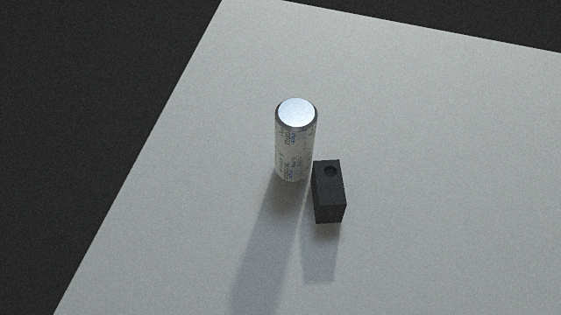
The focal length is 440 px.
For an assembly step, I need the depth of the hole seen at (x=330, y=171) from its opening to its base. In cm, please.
0.9 cm
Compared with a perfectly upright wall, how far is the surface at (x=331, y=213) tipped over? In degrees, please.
0°
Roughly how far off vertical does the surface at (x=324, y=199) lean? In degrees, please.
90°
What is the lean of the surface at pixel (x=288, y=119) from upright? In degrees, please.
89°
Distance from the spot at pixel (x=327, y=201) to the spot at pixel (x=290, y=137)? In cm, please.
9.6 cm
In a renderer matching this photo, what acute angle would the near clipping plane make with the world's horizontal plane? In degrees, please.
32°
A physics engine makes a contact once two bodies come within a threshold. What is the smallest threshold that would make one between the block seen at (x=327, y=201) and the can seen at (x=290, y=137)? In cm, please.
0.7 cm
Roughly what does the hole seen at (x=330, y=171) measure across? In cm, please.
1.8 cm
